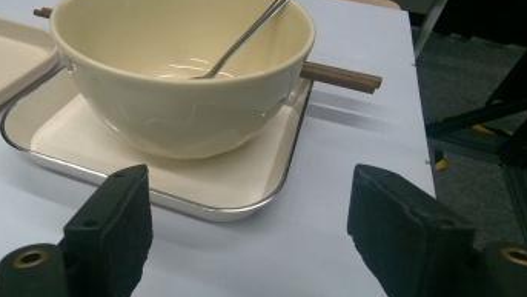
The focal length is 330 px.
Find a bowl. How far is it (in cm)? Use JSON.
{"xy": [143, 33], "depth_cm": 20.2}
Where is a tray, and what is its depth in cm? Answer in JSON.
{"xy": [217, 188], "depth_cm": 17.5}
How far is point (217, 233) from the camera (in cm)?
15.7
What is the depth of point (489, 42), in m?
1.944
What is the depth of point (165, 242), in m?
0.152
